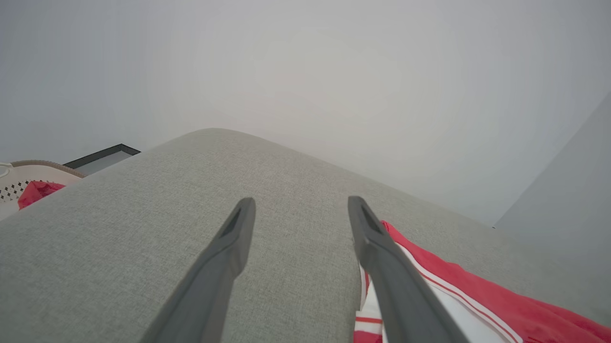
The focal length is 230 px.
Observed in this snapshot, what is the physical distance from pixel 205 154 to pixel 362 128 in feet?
1.507

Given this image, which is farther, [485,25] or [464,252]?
[485,25]

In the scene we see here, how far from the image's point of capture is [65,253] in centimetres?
20.2

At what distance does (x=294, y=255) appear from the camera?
25.7cm

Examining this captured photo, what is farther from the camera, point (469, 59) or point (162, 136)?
point (162, 136)

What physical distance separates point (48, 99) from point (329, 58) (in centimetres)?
84.0

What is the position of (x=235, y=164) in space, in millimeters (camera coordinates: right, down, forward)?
(-115, -2, 391)

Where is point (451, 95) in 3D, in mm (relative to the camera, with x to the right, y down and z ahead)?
(385, -185, 608)

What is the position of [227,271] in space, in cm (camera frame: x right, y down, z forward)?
(-2.5, 3.4, 7.6)

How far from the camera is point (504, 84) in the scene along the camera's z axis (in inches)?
22.40

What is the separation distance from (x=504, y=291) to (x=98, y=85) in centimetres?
116.2

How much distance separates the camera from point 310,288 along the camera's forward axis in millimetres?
231

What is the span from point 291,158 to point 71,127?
2.729 ft

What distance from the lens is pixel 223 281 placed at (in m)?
0.072

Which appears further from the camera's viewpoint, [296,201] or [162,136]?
[162,136]

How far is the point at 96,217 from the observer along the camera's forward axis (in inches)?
9.49

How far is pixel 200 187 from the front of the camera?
0.317m

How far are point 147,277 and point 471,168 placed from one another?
2.567 feet

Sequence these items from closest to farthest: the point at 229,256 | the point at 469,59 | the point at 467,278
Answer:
the point at 229,256 → the point at 467,278 → the point at 469,59

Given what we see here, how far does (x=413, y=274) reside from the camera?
0.066 meters

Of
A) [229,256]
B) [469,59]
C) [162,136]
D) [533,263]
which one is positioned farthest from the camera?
[162,136]

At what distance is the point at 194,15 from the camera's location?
2.214ft

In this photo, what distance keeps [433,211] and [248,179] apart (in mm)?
349
